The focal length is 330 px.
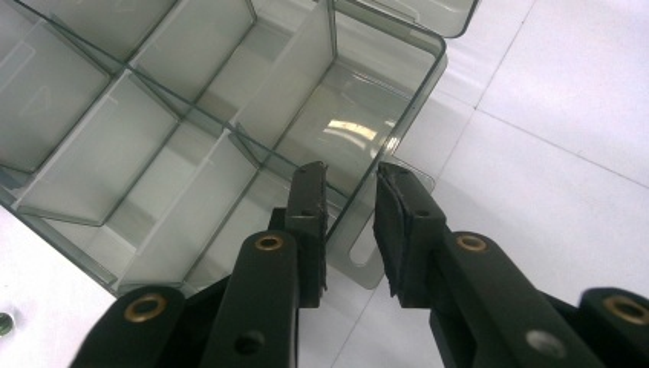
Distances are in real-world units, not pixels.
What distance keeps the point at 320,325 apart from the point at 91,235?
0.367 feet

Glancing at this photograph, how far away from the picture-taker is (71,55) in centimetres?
14.6

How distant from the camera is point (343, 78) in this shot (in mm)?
157

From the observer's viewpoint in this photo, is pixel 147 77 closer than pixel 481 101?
Yes

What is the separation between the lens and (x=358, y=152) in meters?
0.148

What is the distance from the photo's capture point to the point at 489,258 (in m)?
0.067

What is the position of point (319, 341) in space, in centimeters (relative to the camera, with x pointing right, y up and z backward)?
(-0.2, -6.2, -13.1)

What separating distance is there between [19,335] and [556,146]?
24.6 centimetres

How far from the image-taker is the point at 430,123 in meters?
0.150

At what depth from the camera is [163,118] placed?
14.9 centimetres

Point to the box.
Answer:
(230,115)

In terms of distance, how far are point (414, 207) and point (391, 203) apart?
0.40 inches

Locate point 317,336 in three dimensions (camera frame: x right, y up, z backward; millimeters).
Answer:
(-2, -60, -132)

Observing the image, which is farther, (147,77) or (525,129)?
(525,129)

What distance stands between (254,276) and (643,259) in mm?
153

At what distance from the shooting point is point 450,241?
7.3 cm

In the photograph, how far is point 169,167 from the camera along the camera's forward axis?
0.154m

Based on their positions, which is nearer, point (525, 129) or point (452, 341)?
point (452, 341)
